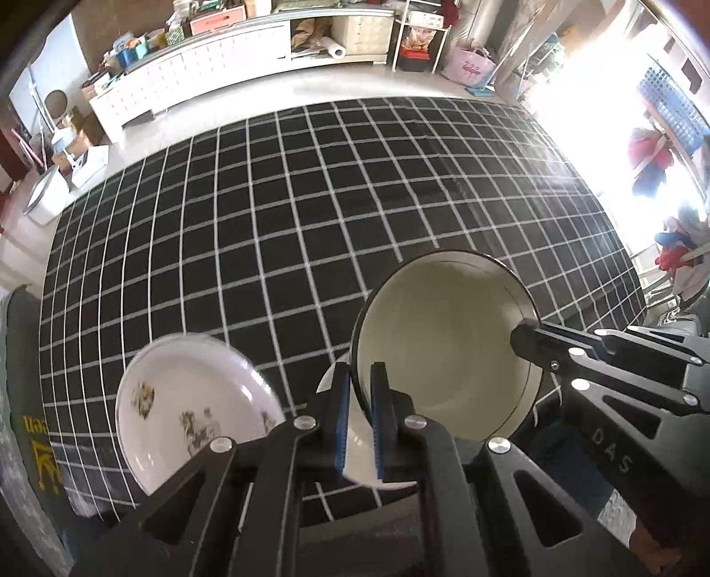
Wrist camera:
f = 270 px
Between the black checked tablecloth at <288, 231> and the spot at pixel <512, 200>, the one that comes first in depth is the black checked tablecloth at <288, 231>.
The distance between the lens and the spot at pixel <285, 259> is 286 mm.
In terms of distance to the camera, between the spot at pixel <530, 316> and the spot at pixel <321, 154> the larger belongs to the spot at pixel <321, 154>.
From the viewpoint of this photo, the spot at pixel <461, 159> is 370 mm away.
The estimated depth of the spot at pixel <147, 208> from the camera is 293 mm.
